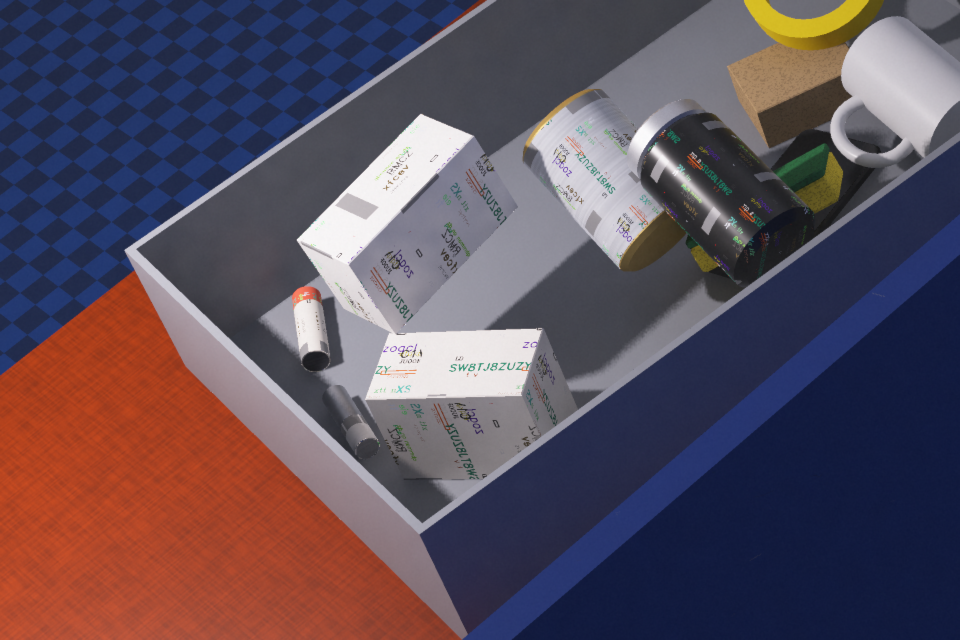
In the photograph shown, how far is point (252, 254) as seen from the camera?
8.201 ft

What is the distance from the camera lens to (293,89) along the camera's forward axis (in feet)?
12.605

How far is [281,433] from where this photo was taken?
2.354 metres

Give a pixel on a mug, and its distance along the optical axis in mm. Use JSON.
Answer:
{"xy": [899, 91], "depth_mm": 2391}

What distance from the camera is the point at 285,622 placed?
7.579ft

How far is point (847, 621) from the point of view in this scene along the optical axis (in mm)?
1750

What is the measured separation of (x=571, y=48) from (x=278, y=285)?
0.280 metres

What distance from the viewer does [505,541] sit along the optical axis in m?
2.201

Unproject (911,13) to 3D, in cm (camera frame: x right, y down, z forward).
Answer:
(31.5, -22.4, 254.4)

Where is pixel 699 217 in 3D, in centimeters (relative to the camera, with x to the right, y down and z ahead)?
(14.2, -6.6, 225.9)

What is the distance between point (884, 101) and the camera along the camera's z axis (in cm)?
240.3

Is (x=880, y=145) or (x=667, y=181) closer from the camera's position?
(x=667, y=181)

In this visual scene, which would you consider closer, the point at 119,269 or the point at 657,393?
the point at 657,393

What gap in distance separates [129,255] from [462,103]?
0.278m

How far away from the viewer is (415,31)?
12.623 feet

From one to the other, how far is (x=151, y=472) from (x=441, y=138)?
326mm

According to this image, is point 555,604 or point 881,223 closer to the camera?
point 555,604

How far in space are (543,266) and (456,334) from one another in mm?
166
